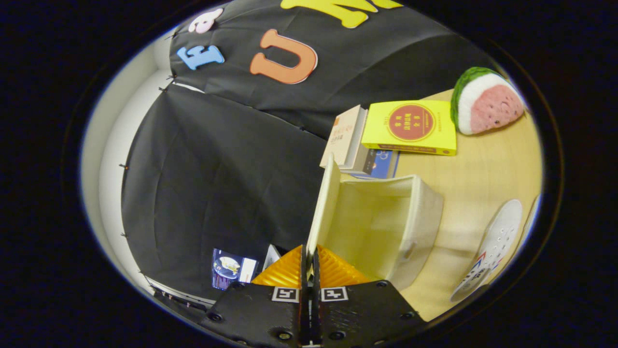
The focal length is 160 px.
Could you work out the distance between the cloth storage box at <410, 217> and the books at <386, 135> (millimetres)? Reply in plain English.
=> Roughly 281 millimetres in a straight line.
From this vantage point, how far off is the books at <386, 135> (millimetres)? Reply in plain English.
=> I'd say 377 millimetres.
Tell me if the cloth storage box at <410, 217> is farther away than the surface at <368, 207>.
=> No
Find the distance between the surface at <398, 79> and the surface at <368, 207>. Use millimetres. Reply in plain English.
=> Close to 520 millimetres.
